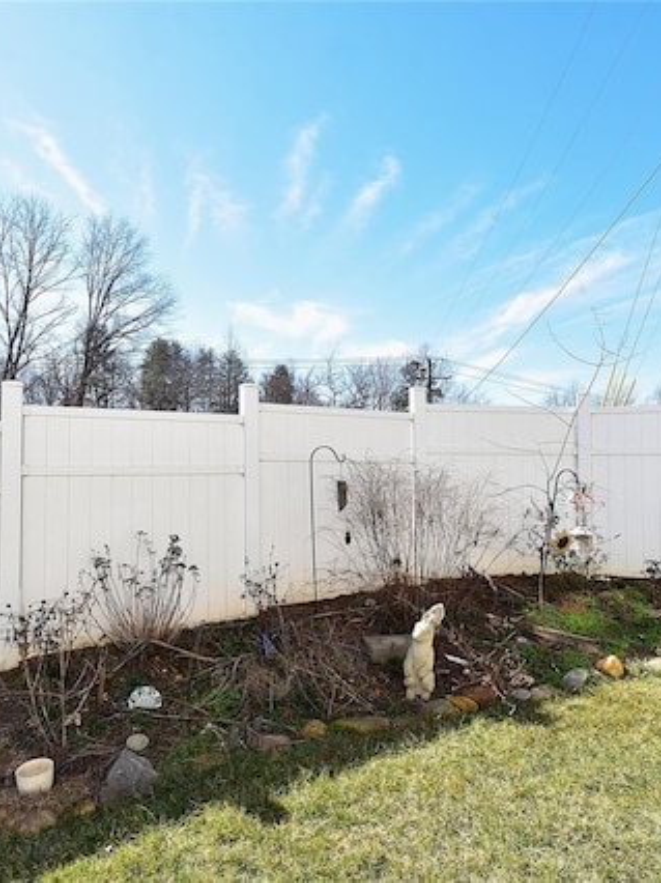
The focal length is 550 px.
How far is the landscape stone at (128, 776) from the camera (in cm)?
243.0
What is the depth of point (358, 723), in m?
2.939
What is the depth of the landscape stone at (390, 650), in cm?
359.4
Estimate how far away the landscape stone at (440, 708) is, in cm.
312.7
